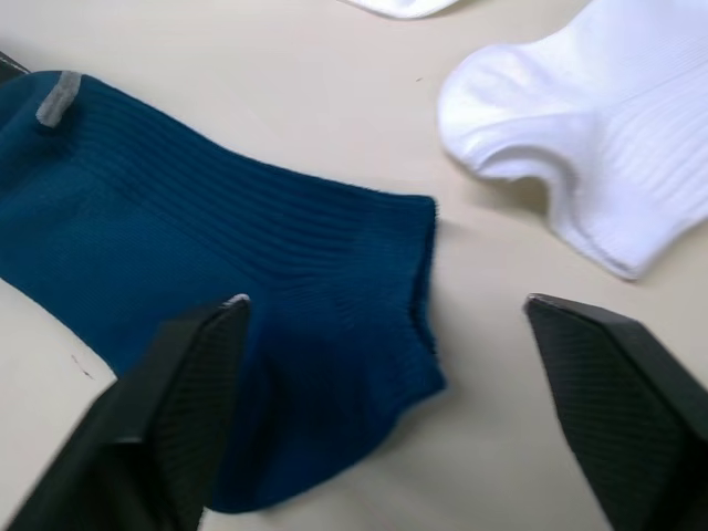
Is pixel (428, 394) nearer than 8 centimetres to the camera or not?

No

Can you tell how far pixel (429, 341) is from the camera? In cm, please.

10.6 centimetres.

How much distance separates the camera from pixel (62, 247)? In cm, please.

Close to 14.3 centimetres.

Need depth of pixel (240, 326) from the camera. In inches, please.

The camera is 3.7 inches from pixel (240, 326).

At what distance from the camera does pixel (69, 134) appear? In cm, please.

Roughly 16.5 centimetres from the viewpoint.

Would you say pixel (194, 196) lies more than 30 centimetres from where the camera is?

No

